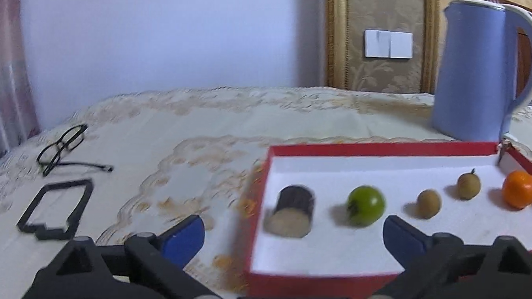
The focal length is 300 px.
What's the actual width across the green tomato at (365, 204) (mm)? Tell me briefly. About 35 mm across.
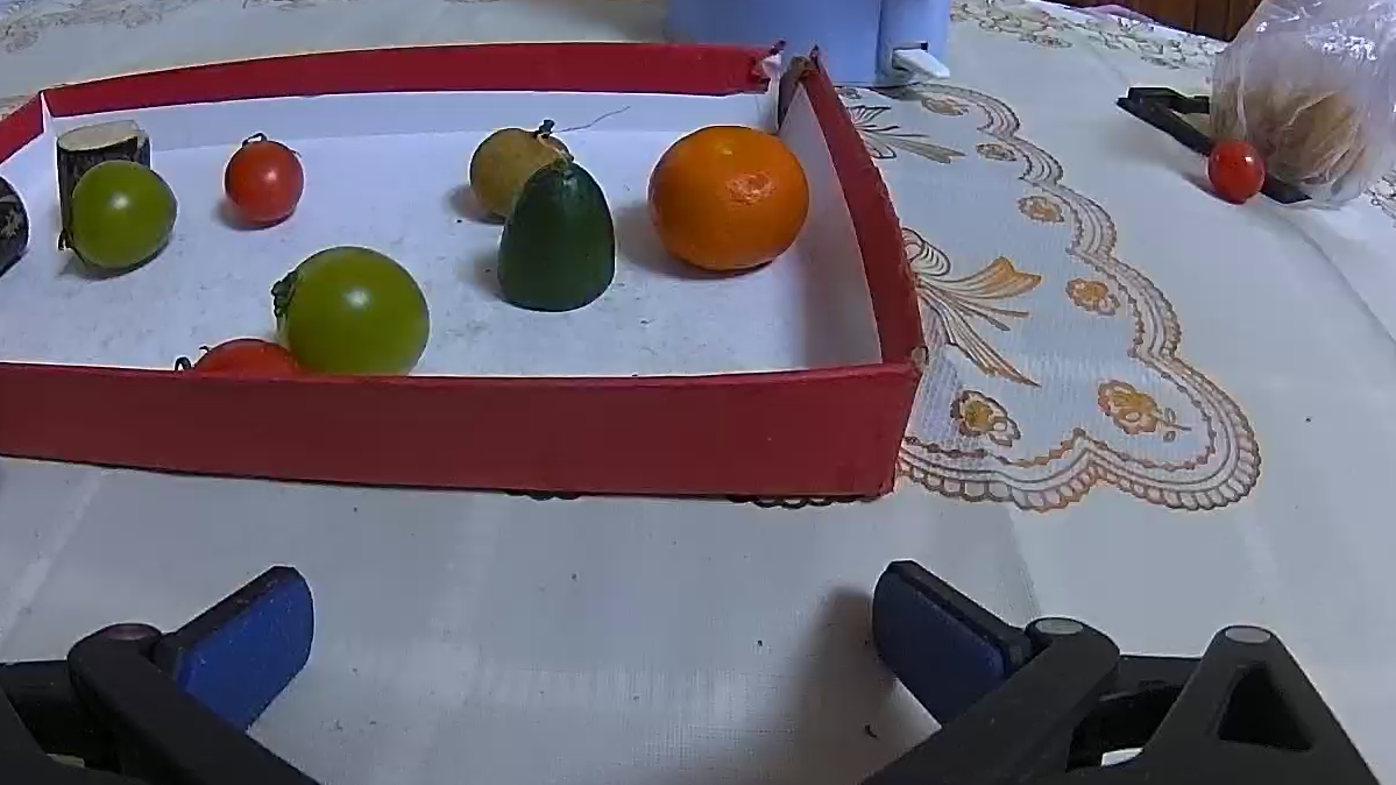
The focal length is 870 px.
What's the actual width across the green cut fruit at (555, 262) (mm)? Tell me briefly. About 29 mm across.
